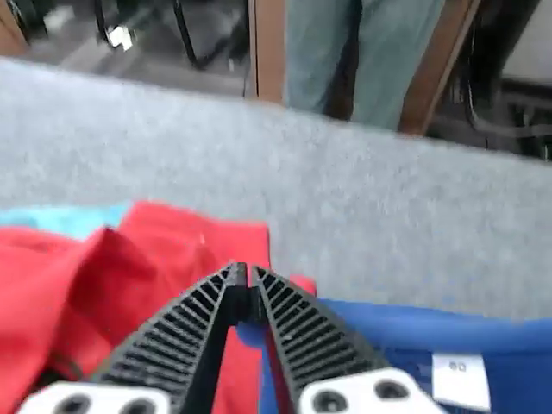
Which object has the greater depth, the surface at (410, 251) or the surface at (53, 293)?
surface at (410, 251)

